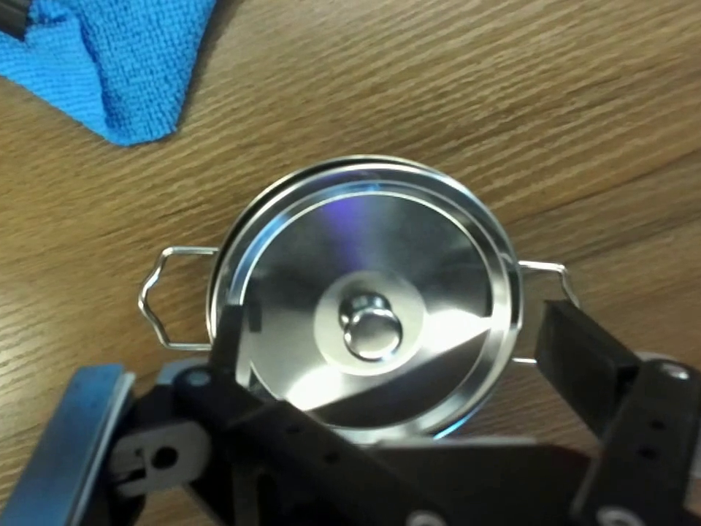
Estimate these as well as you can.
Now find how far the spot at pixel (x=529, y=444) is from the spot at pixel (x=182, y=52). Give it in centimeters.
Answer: 14.5 cm.
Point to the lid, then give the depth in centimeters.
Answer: (x=368, y=280), 17.2 cm
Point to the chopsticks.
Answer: Not found.
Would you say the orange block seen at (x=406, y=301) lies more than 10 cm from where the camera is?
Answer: Can't see any orange block.
